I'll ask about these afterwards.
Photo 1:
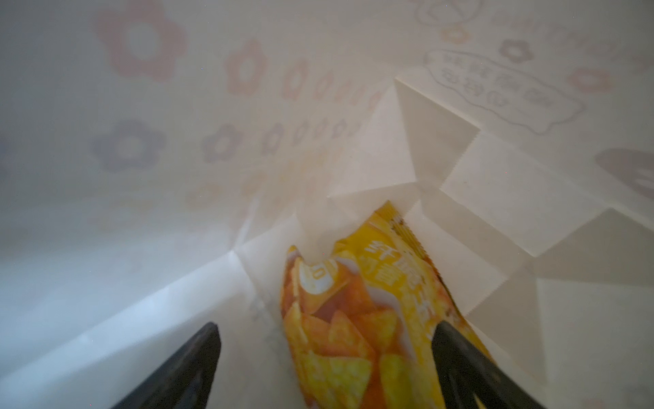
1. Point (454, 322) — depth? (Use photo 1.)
roughly 146 mm
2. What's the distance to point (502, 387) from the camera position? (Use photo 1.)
roughly 62 mm
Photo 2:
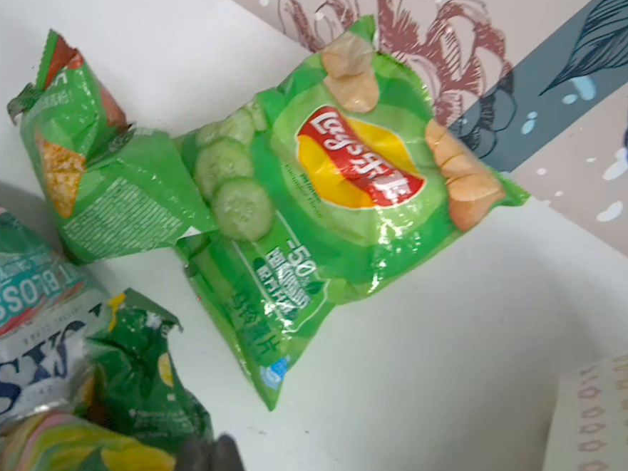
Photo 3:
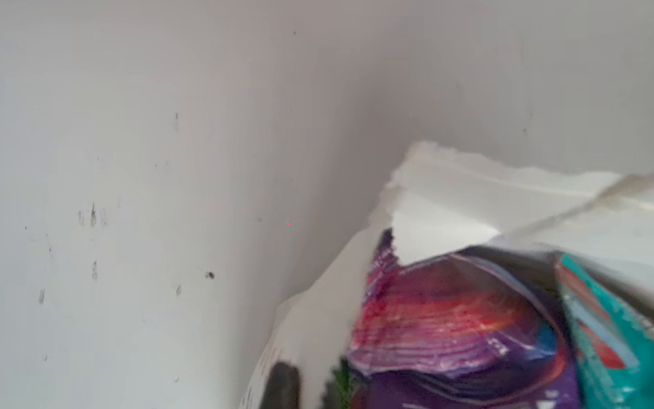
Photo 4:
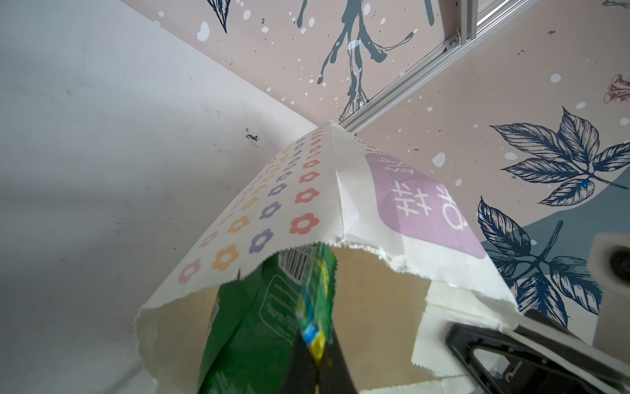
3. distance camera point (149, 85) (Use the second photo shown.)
roughly 345 mm
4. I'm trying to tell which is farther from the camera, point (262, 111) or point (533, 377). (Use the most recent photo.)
point (262, 111)
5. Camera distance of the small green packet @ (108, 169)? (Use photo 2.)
roughly 205 mm
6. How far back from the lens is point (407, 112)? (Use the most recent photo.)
roughly 624 mm
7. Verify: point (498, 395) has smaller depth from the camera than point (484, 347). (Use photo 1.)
yes
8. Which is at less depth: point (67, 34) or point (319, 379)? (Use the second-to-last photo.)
point (319, 379)
